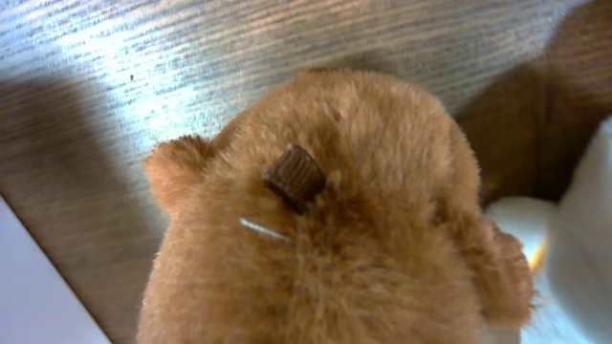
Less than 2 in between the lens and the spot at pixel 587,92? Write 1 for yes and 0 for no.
0
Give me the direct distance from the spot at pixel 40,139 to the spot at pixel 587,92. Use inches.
Roughly 7.1 in in a straight line.
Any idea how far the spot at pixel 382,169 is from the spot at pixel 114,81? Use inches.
roughly 3.7 in
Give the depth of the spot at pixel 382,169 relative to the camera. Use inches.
2.5 in, roughly.
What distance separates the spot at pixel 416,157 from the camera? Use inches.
That's 2.5 in.
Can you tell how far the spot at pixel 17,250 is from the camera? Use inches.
It's 5.0 in away.
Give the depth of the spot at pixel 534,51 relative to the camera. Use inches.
Estimated at 3.3 in.
